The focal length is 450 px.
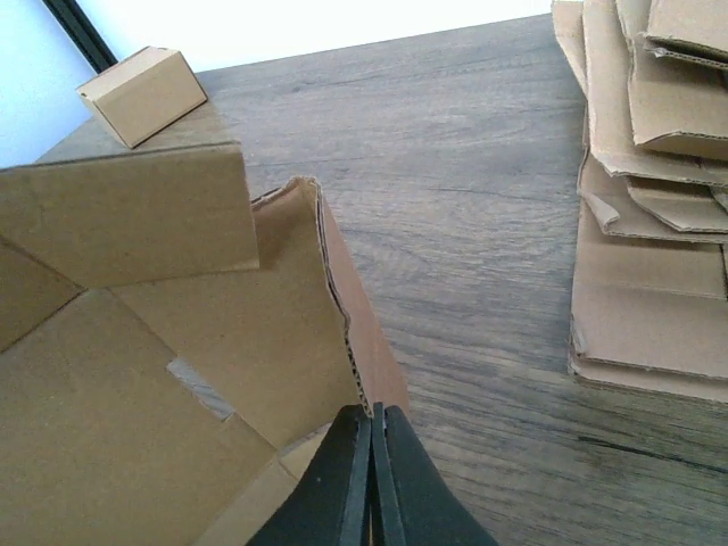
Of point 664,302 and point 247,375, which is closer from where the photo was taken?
point 247,375

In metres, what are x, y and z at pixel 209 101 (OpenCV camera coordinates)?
(-0.186, -0.210, 0.541)

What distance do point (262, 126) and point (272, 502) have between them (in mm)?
370

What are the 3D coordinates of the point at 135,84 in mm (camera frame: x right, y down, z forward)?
(-248, -207, 483)

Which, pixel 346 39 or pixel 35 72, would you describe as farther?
pixel 35 72

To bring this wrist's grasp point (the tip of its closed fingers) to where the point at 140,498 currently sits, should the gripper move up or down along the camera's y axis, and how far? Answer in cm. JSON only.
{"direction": "down", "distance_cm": 3.0}

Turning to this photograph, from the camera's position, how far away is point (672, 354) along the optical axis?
0.484 ft

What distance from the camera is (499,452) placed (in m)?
0.171

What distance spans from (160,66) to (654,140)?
0.494m

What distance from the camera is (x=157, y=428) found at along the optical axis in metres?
0.121

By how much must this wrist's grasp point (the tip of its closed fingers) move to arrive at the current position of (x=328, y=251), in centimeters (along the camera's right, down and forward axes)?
(-0.9, -3.9, 0.7)

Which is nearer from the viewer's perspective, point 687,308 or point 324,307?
point 324,307

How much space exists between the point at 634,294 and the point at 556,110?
17.3cm

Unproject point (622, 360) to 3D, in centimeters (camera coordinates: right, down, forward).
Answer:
(8.8, 2.9, 14.8)

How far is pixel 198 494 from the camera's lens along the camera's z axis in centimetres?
13.8

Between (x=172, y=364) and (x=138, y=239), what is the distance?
0.043 meters

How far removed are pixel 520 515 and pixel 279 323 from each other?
0.111m

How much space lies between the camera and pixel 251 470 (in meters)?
0.150

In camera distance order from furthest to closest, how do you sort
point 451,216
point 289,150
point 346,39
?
point 346,39
point 289,150
point 451,216

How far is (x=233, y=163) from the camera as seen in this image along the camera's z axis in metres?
0.079

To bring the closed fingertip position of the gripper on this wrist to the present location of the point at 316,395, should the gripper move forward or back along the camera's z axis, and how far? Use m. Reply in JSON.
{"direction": "forward", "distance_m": 0.047}

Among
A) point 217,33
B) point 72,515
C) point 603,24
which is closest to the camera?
point 72,515

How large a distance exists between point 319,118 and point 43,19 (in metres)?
0.545

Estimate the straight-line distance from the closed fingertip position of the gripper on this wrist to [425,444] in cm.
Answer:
9.7

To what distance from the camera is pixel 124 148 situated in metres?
0.525

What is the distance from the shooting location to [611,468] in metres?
0.155

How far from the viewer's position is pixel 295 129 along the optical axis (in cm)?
41.6
